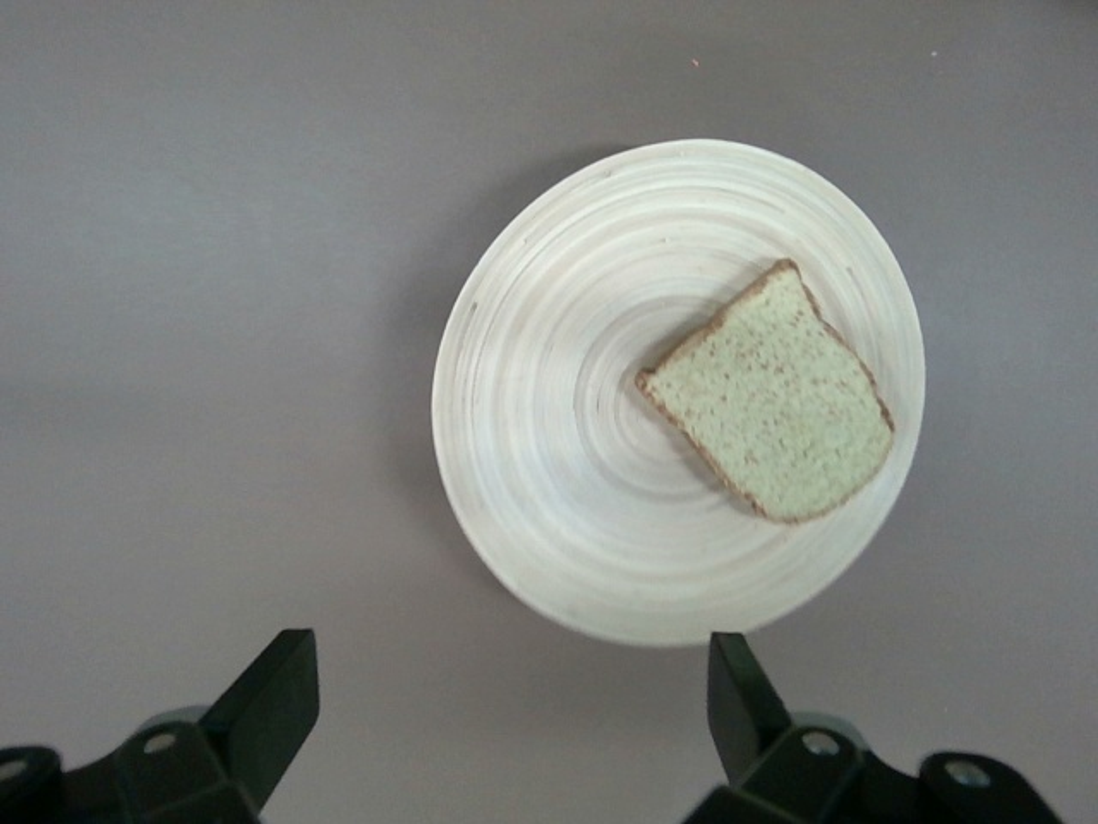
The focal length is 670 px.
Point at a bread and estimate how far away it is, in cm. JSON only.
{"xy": [767, 390], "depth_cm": 40.6}
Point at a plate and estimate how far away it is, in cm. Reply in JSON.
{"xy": [585, 502], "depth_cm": 42.3}
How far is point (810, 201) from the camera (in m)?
0.384
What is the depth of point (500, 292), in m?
0.370
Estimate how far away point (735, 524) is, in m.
0.441
